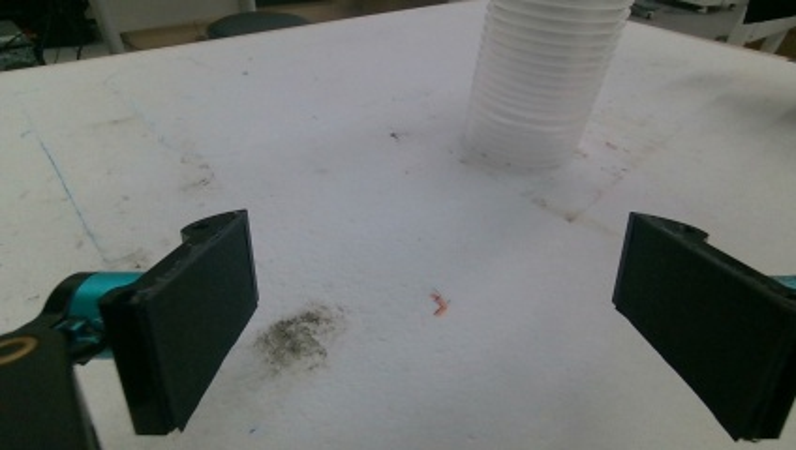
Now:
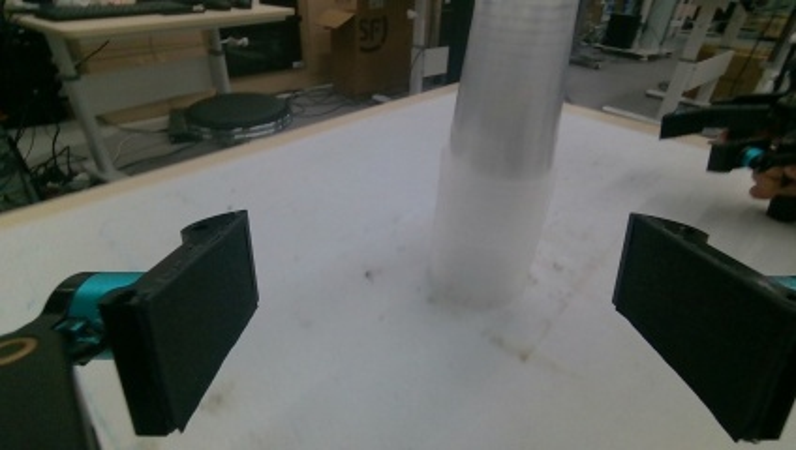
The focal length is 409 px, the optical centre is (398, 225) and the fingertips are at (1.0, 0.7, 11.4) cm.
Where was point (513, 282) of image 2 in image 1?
[557, 155]
